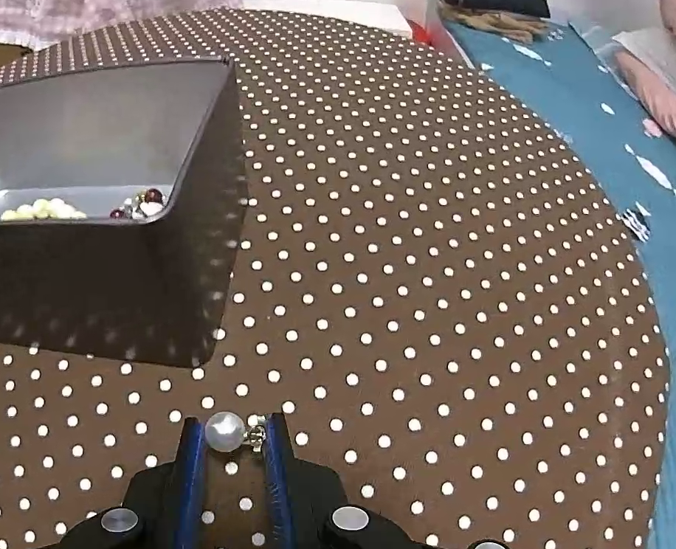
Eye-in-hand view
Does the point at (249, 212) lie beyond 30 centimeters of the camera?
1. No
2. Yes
1
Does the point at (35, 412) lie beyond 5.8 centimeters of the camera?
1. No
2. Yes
2
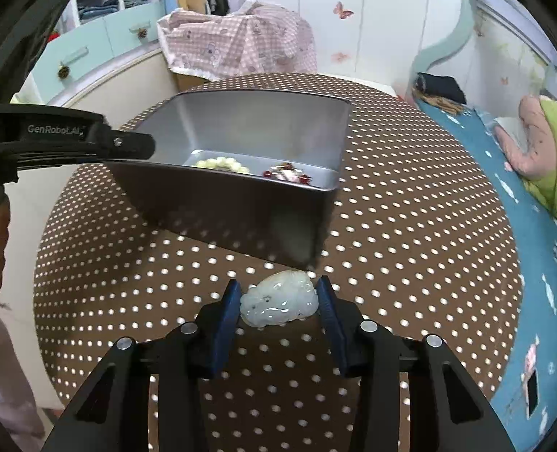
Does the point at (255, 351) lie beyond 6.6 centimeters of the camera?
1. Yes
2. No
1
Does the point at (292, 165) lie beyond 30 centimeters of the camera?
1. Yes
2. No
2
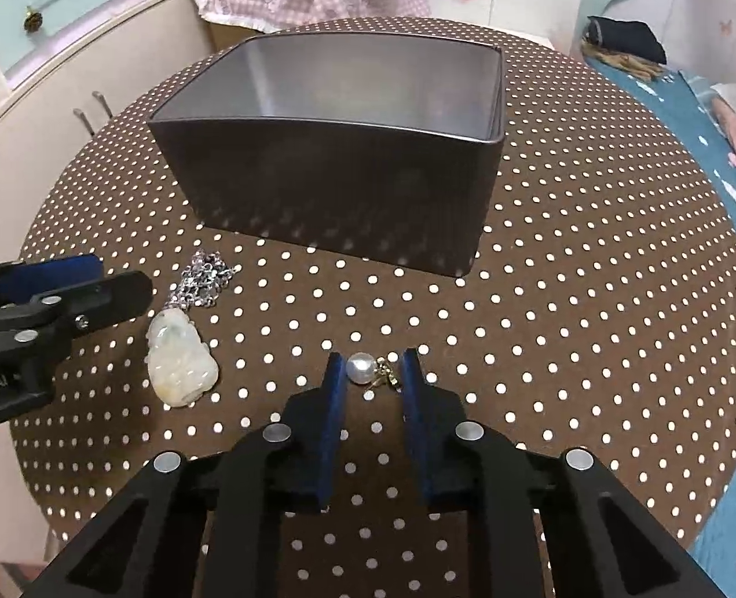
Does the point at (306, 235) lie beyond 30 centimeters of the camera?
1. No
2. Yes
1
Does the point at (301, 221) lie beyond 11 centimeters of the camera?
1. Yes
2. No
1
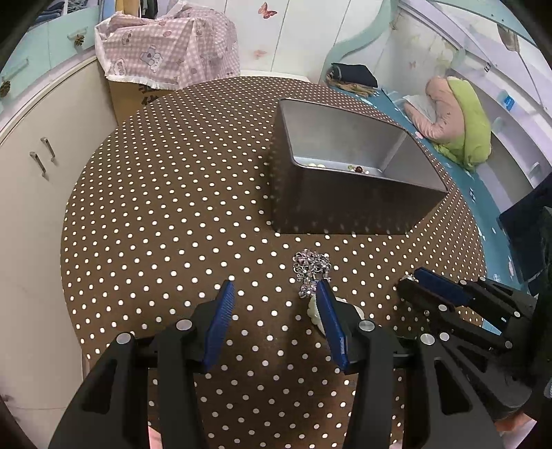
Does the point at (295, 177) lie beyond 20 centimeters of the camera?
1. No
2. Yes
1
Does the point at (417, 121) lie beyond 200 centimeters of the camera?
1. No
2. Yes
1
